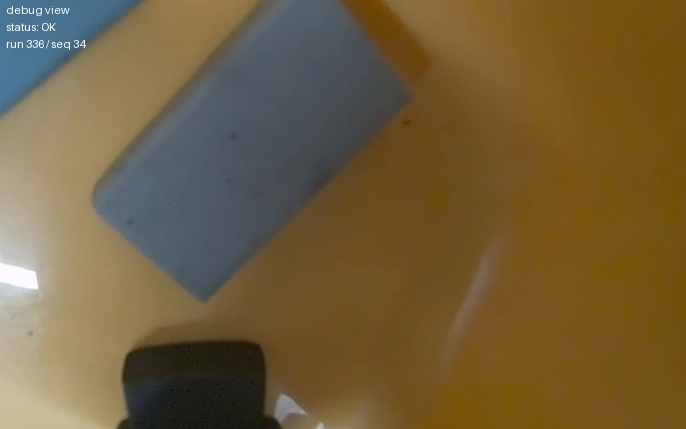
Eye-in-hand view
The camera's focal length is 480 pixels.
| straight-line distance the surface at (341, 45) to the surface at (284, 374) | 59 mm |
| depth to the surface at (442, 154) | 89 mm |
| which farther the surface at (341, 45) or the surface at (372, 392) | the surface at (372, 392) |
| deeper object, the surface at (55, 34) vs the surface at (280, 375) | the surface at (280, 375) |
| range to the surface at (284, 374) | 97 mm |
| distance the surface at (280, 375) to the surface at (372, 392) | 19 mm |
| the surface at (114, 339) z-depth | 84 mm |
